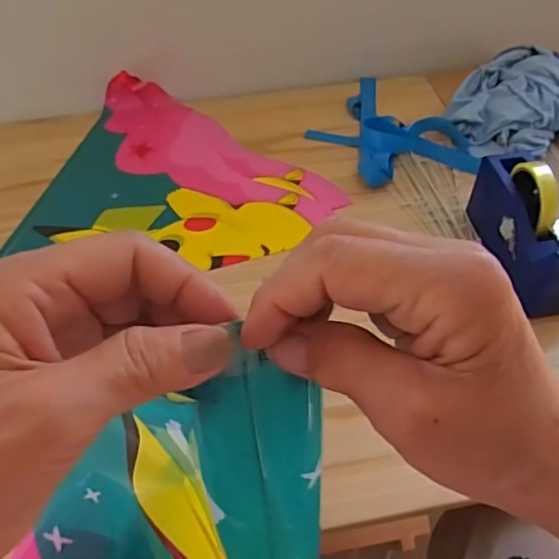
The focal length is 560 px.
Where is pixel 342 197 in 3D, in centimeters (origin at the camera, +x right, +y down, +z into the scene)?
(9.1, -11.8, 81.5)

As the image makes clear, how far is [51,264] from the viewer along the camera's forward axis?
18.0cm

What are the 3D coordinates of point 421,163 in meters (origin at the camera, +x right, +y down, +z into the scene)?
(0.218, -0.177, 0.856)

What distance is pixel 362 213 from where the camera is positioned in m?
0.797

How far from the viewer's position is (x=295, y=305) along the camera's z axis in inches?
7.12

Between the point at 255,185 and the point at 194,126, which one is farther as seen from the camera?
the point at 194,126

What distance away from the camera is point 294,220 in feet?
2.564

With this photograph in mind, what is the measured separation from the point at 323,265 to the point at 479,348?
5.3 cm

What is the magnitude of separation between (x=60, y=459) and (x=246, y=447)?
0.086 metres

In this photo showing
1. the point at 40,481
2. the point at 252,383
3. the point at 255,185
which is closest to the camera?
the point at 40,481

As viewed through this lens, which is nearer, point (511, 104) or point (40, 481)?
point (40, 481)

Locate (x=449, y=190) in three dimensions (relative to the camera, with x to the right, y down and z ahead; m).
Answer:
(0.248, -0.130, 0.813)

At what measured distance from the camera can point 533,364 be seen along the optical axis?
16.8cm

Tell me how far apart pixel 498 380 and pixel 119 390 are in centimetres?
11.6

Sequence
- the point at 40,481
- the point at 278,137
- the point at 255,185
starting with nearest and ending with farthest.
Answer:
1. the point at 40,481
2. the point at 255,185
3. the point at 278,137

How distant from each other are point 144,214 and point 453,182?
453 millimetres

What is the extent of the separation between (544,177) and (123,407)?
0.600 meters

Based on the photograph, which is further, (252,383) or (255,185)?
(255,185)

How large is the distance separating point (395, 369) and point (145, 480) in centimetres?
25.7

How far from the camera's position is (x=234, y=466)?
0.240 m

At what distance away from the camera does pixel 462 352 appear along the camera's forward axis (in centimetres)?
16.3

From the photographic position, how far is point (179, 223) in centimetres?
79.7

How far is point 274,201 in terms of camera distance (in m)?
0.817
